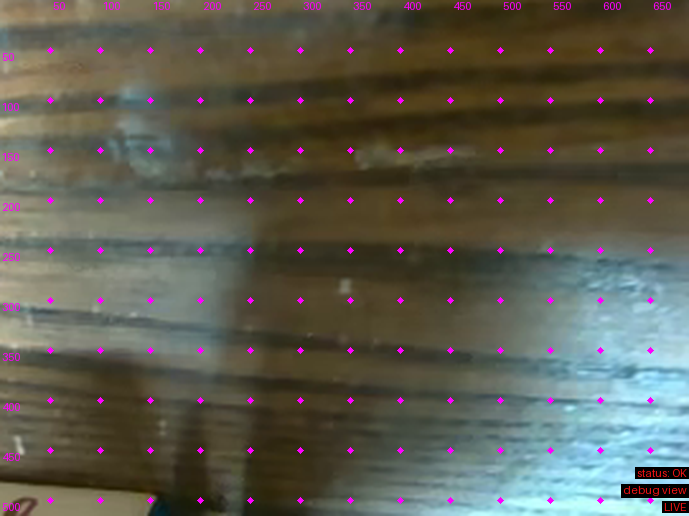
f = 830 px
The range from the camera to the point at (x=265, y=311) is 0.08 metres.
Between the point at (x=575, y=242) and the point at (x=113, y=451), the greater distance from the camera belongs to the point at (x=113, y=451).
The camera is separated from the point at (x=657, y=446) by 0.08 metres.
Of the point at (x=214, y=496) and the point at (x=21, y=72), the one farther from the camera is the point at (x=214, y=496).
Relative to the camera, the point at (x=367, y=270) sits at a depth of 0.08 metres.
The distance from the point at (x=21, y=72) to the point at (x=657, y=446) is 0.07 metres.
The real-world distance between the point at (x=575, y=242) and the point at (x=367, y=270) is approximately 0.02 metres.
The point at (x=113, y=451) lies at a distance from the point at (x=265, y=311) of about 0.03 metres.
